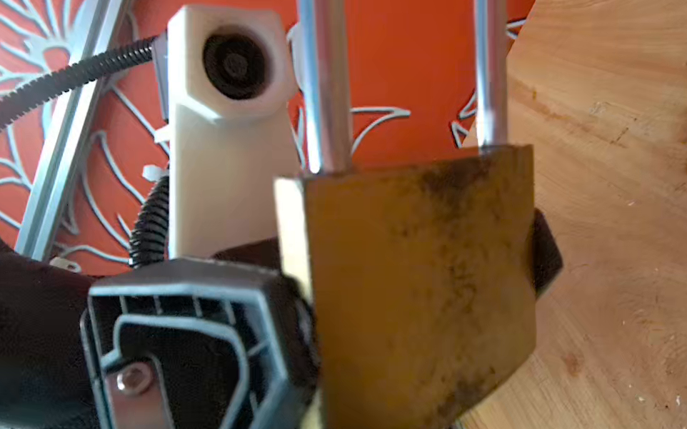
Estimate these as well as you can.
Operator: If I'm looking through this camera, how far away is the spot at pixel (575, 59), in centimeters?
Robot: 41.9 cm.
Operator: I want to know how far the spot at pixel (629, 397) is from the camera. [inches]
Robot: 9.9 in.
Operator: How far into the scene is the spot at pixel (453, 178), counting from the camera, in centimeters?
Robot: 8.3 cm.
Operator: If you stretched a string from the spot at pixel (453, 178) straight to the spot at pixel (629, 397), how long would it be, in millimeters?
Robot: 245 mm.
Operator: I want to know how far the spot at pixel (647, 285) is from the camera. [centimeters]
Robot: 26.4 cm.
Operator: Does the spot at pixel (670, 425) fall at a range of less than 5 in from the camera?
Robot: Nope.
